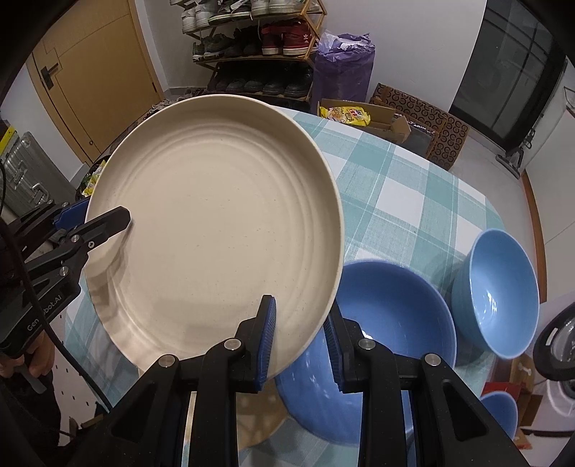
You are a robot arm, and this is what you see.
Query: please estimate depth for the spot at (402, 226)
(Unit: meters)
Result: Somewhere near 0.304 meters.
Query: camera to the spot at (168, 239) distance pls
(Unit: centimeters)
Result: Maybe 13.6 centimeters.
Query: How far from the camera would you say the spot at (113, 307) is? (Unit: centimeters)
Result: About 12.1 centimeters.
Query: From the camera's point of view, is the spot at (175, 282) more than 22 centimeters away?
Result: No.
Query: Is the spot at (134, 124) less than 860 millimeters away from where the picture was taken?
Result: No.
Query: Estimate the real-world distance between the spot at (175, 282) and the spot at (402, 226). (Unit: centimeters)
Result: Best guess: 30.0 centimeters.
